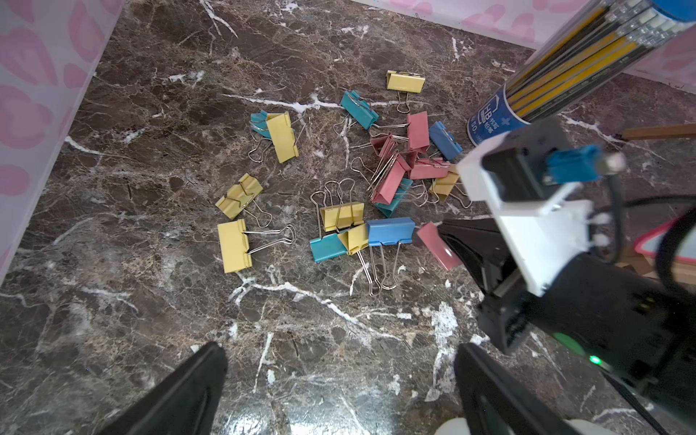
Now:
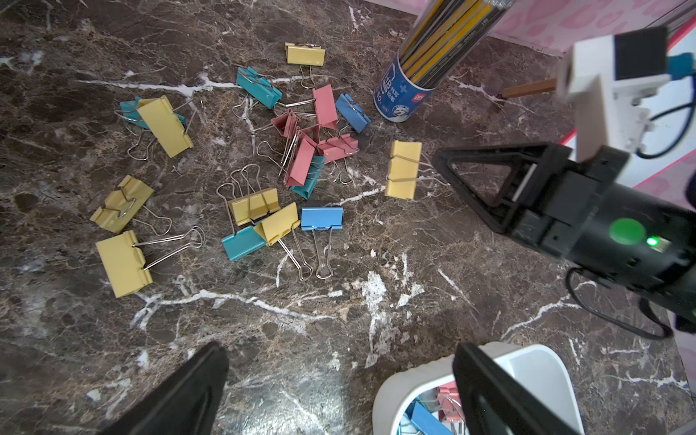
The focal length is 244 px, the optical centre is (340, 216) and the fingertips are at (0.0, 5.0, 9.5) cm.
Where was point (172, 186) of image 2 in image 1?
[276, 187]
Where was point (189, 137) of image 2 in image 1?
[296, 147]
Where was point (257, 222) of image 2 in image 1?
[341, 231]
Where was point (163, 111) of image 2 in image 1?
[284, 124]
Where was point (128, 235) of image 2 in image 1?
[240, 222]
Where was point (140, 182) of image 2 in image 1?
[255, 180]
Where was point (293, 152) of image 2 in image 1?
[386, 172]
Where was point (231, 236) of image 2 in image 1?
[317, 239]
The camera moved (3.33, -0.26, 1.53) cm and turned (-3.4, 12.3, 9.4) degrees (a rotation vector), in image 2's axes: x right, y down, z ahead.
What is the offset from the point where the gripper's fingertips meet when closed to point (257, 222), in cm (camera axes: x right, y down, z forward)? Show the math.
In image 1: (341, 231)
Lens distortion: small
With the camera's turn undone = (341, 231) rotated by (3.4, -12.3, -9.4) degrees = (289, 221)
Shift in x = 289 − 257 = 32 px
Pixels from centre = 289 − 340 = -51 px
Depth = (focal length × move right − pixels from centre × move ahead) / shift = (244 × 3.33 − (-51) × 1.53) / 32 = (812.52 − (-78.03)) / 32 = 890.55 / 32 = 27.8 cm
Right of the camera = (x − centre x) × depth / focal length = (257 − 340) × 27.8 / 244 = -9.5 cm
Down from the camera = (y − centre y) × depth / focal length = (222 − 216) × 27.8 / 244 = 0.7 cm
Offset = (right, down, depth) − fingertips = (-9.5, 0.7, 27.8) − (0.0, 5.0, 9.5) = (-9.5, -4.3, 18.3) cm
Between the fingers? no
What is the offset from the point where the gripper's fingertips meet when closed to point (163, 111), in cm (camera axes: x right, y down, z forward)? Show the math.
In image 1: (284, 124)
Lens distortion: small
With the camera's turn undone = (284, 124) rotated by (3.4, -12.3, -9.4) degrees = (205, 115)
Shift in x = 205 − 163 = 42 px
Pixels from centre = 205 − 340 = -135 px
Depth = (focal length × move right − pixels from centre × move ahead) / shift = (244 × 3.33 − (-135) × 1.53) / 42 = (812.52 − (-206.55)) / 42 = 1019.07 / 42 = 24.3 cm
Right of the camera ≈ -17.6 cm
Down from the camera ≈ -9.8 cm
Offset = (right, down, depth) − fingertips = (-17.6, -9.8, 24.3) − (0.0, 5.0, 9.5) = (-17.6, -14.8, 14.8) cm
Between the fingers? no
